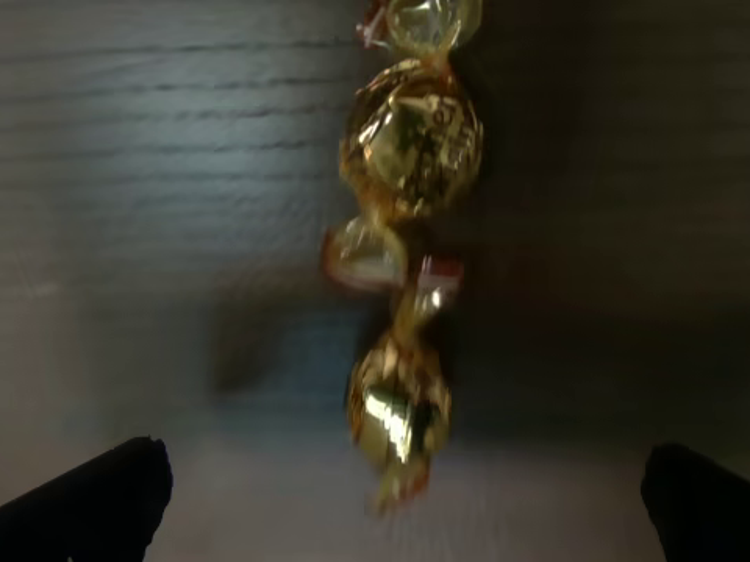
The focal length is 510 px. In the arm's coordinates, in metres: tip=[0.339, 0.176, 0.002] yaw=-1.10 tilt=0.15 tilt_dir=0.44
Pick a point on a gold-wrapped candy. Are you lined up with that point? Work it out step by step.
Gold-wrapped candy: pixel (399, 391)
Going straight down, the gripper lands at: (412, 442)
Gap right in the picture ~ -0.003 m
Gap up in the picture ~ 0.012 m
Picture right, in the arm's axes = (cos(yaw), sin(yaw)) = (cos(-1.10), sin(-1.10)) = (0.454, -0.891)
Picture up, in the arm's axes = (-sin(yaw), cos(yaw)) = (0.891, 0.454)
Move = gap right * picture right + gap up * picture up = -0.003 * (0.454, -0.891) + 0.012 * (0.891, 0.454) = (0.009, 0.008) m
Target = tip + move = (0.339, 0.176) + (0.009, 0.008) = (0.348, 0.184) m
Length of the move = sqrt(0.009**2 + 0.008**2) = 0.012 m
Lined up (within 0.02 m)? 0.012 < 0.02, so yes
